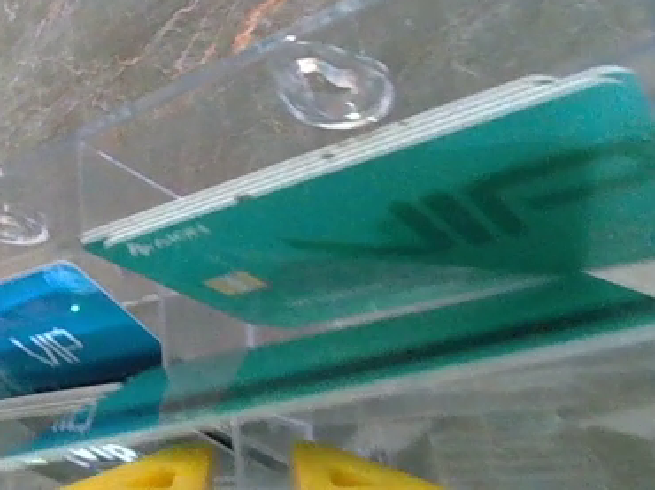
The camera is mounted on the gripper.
the blue card near (41, 331) observed depth: 16.1 centimetres
lateral correction for the teal credit card near (540, 176): right
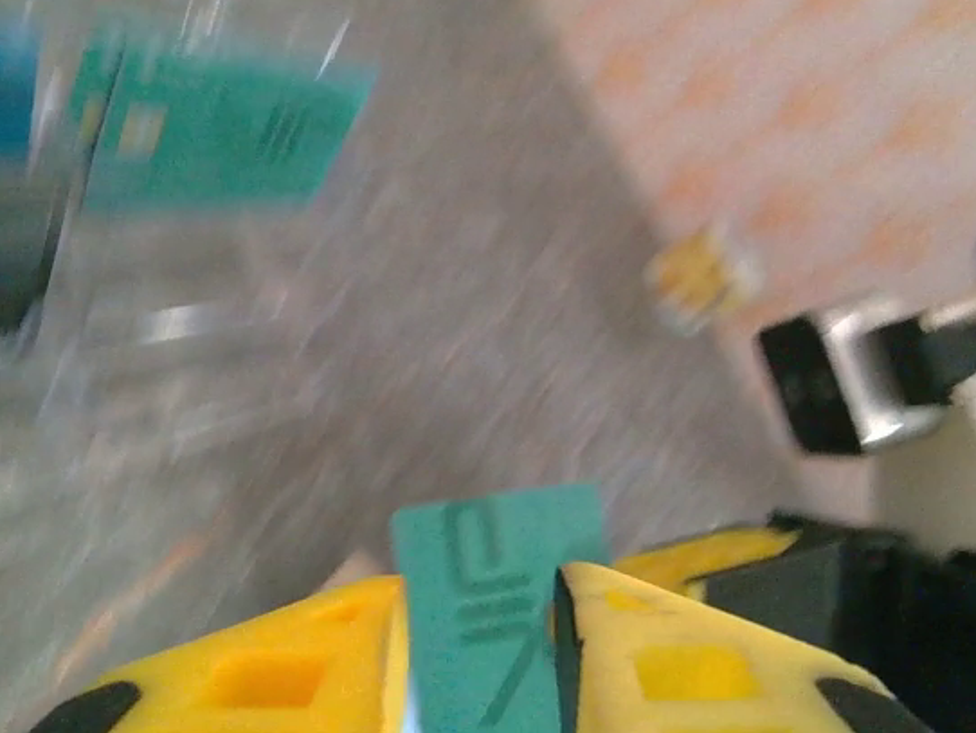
the teal-green card near (220, 128) observed depth: 19.9 centimetres
lateral correction for the teal-green card near (220, 128): left
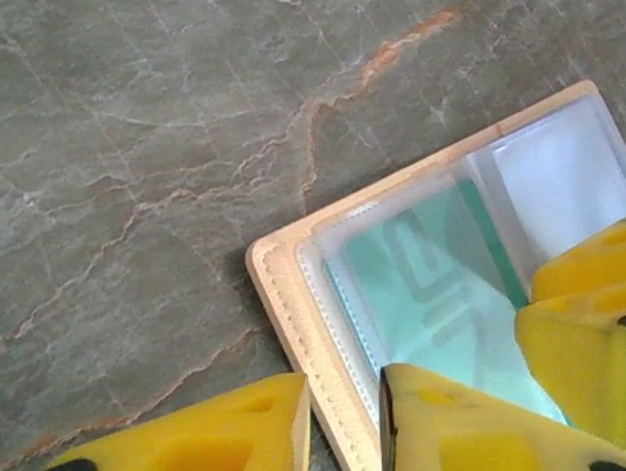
the teal credit card observed depth: 16.2 centimetres
lateral correction for the teal credit card: right
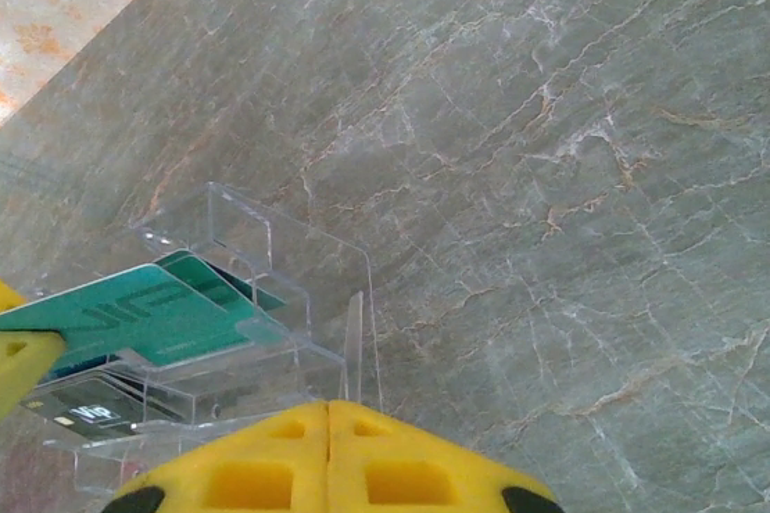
the teal credit card near (142, 311) observed depth: 20.0 centimetres
lateral correction for the teal credit card near (142, 311): left
